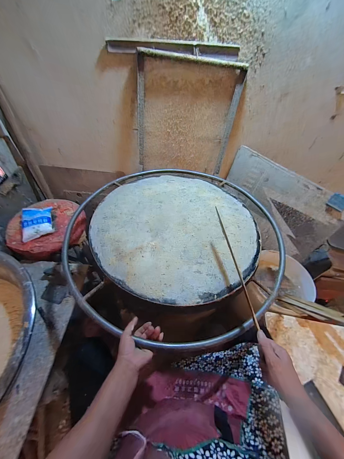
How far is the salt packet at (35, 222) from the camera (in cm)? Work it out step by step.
Edge pixels: (30, 207), (30, 241)
Physical span ≈ 14.9 cm
Span in pixels = 241 − 207 = 34 px
Focal length ≈ 180 px
Depth = focal length × physical span ÷ span in pixels = 180 × 14.9 ÷ 34 = 78.9 cm
